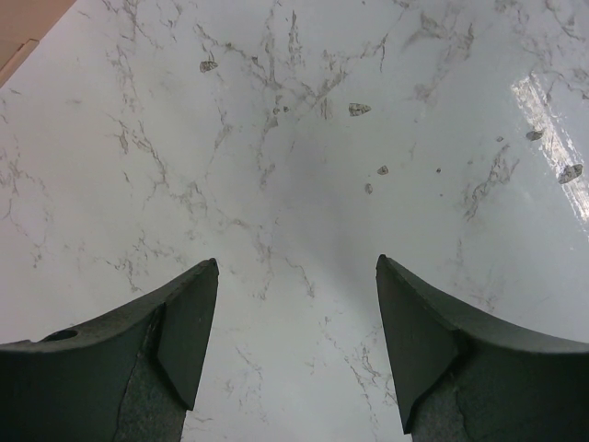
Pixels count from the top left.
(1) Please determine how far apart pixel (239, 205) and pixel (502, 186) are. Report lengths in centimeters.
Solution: 14.0
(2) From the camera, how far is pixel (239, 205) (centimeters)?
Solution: 21.3
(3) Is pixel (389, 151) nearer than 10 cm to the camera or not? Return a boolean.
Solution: false
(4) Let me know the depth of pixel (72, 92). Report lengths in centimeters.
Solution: 22.0
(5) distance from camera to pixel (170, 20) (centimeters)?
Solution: 19.4
